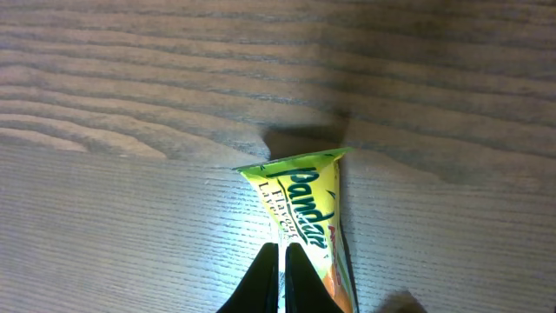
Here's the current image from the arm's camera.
Input: How far into the scene is pixel (x=64, y=161), counting from the camera? Give it in cm. Digits only.
Output: 19.6
Input: how far past pixel (x=161, y=177) is pixel (x=9, y=222), depth-wise
Give it in cm. Digits only.
Output: 3.4
Input: What's the depth to pixel (x=454, y=135)? Give it in cm. Digits only.
Output: 14.4
Input: Checking: how far is pixel (x=348, y=223) from pixel (x=87, y=189)? Give it in cm. Digits only.
Output: 17.9
Input: From where this photo was taken, how far away is pixel (x=348, y=223)? Give it in cm. Digits only.
Output: 16.3
